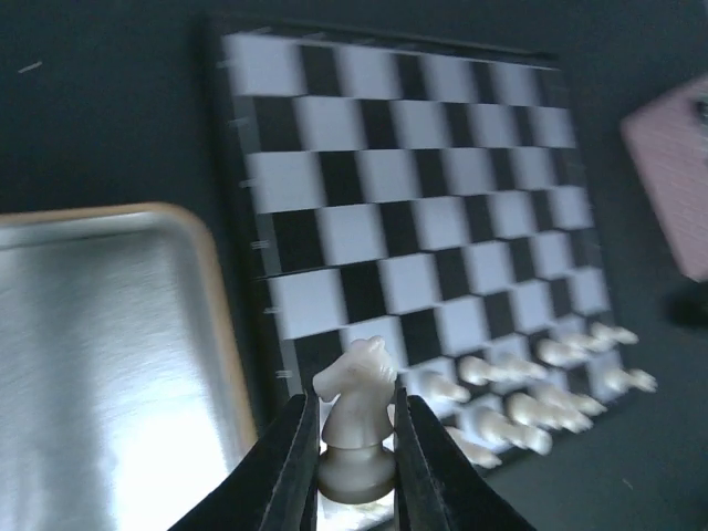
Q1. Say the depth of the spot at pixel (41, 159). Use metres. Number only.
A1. 0.188

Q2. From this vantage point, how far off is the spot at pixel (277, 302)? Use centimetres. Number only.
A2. 21.2

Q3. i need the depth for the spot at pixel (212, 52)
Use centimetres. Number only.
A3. 21.5

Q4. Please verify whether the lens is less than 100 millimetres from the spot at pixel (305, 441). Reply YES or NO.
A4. YES

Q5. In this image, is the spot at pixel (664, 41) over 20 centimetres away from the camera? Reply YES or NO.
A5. YES

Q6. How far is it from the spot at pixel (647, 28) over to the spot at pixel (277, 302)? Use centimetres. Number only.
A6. 48.3

